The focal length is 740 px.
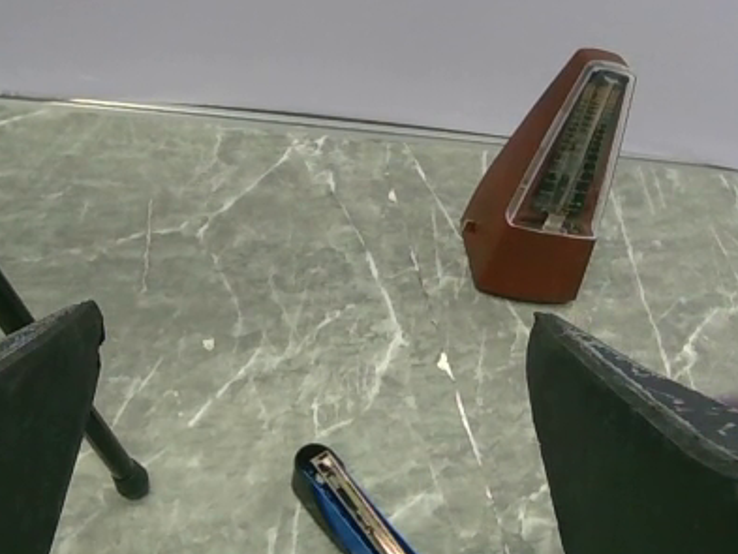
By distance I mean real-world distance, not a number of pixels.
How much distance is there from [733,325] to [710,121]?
0.297 metres

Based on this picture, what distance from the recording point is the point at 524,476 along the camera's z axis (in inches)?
20.21

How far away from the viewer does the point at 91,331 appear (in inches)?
5.77

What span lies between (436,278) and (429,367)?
98 mm

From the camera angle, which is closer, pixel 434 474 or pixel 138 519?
pixel 138 519

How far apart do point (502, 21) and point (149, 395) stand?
501 millimetres

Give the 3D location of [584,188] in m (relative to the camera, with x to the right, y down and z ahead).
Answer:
(0.171, -0.071, 0.588)

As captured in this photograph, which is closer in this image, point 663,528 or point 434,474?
point 663,528

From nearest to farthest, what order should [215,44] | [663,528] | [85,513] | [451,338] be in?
1. [663,528]
2. [85,513]
3. [451,338]
4. [215,44]

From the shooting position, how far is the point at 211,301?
55.0cm

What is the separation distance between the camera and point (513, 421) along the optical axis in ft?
1.784

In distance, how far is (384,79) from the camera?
75.8cm

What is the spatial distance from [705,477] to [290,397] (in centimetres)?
44.5

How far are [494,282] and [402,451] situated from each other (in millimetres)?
185

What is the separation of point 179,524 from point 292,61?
18.38 inches

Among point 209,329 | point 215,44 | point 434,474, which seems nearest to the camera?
point 434,474

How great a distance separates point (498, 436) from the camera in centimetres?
53.1

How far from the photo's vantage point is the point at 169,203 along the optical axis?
24.12 inches

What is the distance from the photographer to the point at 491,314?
61.6 cm

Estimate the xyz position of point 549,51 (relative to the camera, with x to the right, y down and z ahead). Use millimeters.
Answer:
(189, -236, 765)

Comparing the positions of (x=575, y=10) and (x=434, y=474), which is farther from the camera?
(x=575, y=10)

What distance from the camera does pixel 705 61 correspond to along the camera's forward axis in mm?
803

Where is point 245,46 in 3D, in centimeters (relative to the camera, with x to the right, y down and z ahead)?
(-12.1, -22.5, 70.2)
